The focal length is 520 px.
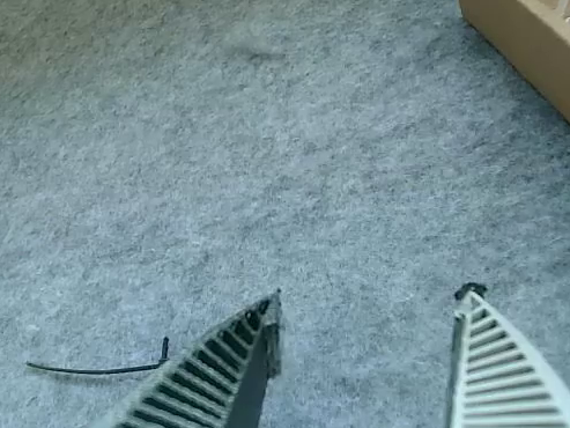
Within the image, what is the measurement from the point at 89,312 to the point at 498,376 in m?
0.20

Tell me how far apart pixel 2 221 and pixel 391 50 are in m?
0.23

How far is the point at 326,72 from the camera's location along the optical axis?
0.26m

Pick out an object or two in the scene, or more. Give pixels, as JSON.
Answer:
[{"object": "black cable tie", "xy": [100, 371]}]

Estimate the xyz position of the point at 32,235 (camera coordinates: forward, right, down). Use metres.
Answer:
(0.284, -0.136, 0.012)

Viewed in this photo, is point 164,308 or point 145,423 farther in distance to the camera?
point 164,308

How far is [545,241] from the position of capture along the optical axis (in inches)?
7.20

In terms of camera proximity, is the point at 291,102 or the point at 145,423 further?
the point at 291,102

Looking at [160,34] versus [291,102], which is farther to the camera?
[160,34]

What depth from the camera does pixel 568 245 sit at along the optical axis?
0.589 feet

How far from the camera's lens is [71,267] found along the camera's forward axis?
10.31 inches

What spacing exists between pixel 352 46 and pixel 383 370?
0.16 meters

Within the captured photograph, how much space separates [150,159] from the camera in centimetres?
28.0

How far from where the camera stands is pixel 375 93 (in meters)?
0.24

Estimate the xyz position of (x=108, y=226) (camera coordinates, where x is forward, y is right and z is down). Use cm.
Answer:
(26.7, -9.0, 0.6)

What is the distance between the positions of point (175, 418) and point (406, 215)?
0.455ft

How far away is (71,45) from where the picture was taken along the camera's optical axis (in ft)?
1.20

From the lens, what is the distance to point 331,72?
26.1cm
